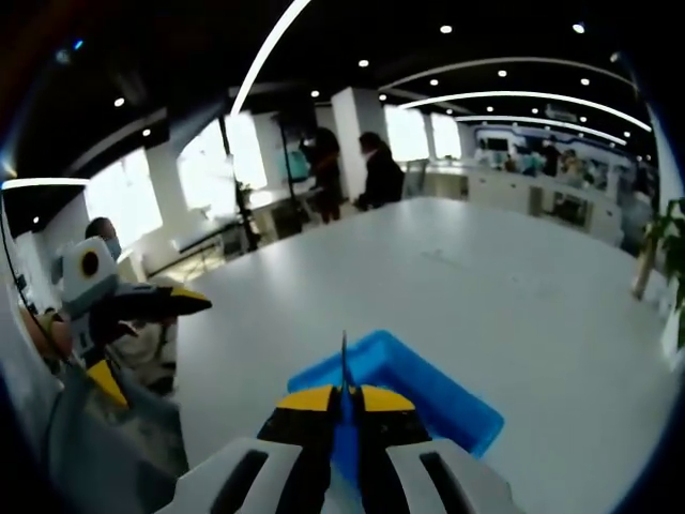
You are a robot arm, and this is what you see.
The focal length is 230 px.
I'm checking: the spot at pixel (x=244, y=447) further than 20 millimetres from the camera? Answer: Yes.
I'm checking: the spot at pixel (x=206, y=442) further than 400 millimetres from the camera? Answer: No.
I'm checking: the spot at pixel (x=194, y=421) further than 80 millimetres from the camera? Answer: Yes.
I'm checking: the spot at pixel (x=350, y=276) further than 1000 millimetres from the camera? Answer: No.
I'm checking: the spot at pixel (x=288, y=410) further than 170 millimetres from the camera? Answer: No.
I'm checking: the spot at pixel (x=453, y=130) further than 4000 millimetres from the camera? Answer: Yes.
